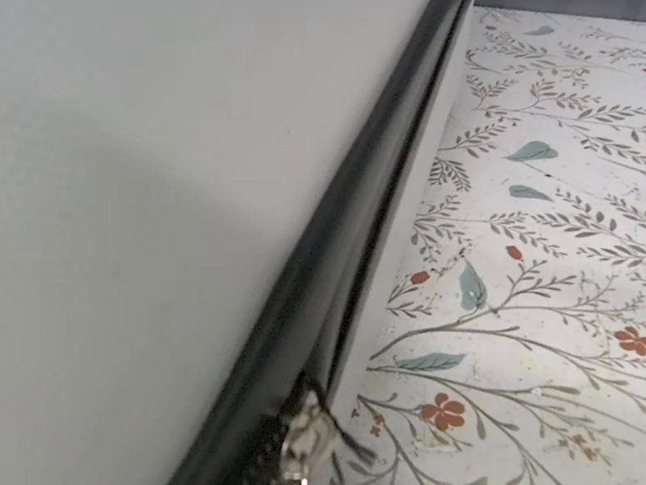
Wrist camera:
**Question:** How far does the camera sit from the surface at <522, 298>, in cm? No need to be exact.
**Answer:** It's roughly 26 centimetres from the lens.

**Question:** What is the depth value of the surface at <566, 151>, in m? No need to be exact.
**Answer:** Maybe 0.34 metres.

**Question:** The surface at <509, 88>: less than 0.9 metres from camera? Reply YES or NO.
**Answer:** YES

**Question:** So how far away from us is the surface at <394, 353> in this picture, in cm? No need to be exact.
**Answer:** I'd say 24 centimetres.

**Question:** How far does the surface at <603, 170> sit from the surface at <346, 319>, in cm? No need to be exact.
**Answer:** Roughly 26 centimetres.

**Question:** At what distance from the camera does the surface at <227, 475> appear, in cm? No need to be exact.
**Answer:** Maybe 8 centimetres.

